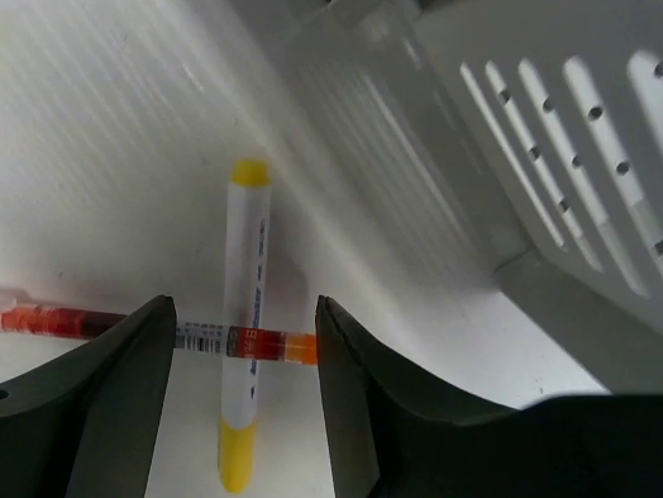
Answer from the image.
The straight-line distance between the gripper tips and the red pen located at (49, 319) is 68 millimeters.
The distance separating the yellow-tipped stick located at (246, 260) from the fingertips is 19 millimeters.
